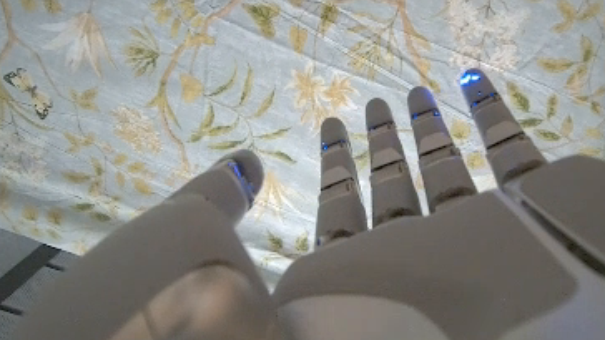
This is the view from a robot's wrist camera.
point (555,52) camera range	45.7 cm.
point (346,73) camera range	53.5 cm.
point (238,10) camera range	53.5 cm.
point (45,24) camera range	61.5 cm.
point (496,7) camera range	45.1 cm.
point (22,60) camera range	65.4 cm.
